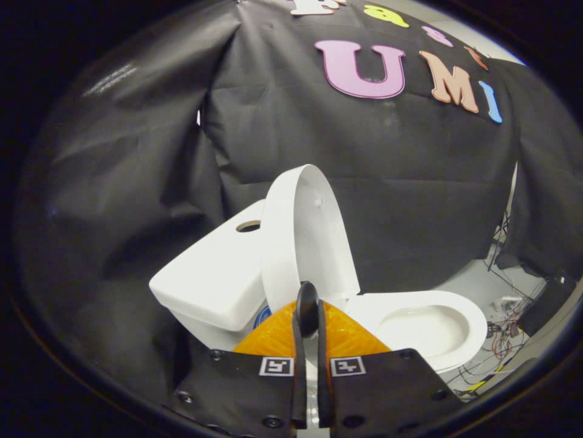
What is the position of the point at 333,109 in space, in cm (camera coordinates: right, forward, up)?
(11.5, 50.6, 37.9)

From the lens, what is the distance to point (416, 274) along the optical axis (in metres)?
0.74

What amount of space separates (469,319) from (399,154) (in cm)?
59.9

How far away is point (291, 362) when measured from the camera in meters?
0.06

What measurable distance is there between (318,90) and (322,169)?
0.963 feet

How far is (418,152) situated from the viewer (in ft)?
1.76

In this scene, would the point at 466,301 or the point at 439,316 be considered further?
the point at 439,316

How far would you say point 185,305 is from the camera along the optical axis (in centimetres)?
13.3

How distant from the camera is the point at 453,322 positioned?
0.32 m

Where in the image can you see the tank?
(207, 286)

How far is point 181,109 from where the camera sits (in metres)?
0.35

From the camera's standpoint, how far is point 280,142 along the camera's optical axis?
0.55 m

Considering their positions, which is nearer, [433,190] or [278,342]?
[278,342]

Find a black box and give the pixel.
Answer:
(548, 304)

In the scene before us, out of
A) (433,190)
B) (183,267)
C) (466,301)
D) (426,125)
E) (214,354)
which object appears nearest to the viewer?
(214,354)

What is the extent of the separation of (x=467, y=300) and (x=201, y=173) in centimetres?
78.4

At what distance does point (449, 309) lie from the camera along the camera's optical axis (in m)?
0.34

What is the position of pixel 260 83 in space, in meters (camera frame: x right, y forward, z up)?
(-0.113, 0.468, 0.477)

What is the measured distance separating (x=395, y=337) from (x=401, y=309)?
5.18 inches
